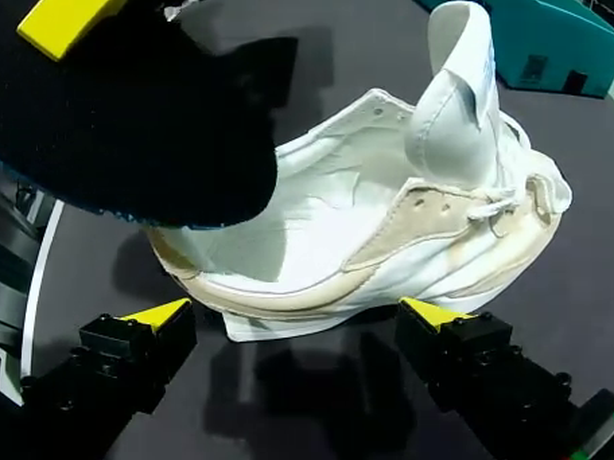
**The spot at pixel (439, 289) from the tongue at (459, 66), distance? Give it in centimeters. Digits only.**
11.6

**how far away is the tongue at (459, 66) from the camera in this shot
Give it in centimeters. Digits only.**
6.4

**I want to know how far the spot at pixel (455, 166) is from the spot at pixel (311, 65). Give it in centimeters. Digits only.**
31.6

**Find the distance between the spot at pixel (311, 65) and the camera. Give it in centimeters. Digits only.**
33.6

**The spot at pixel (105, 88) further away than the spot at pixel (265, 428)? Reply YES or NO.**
NO.

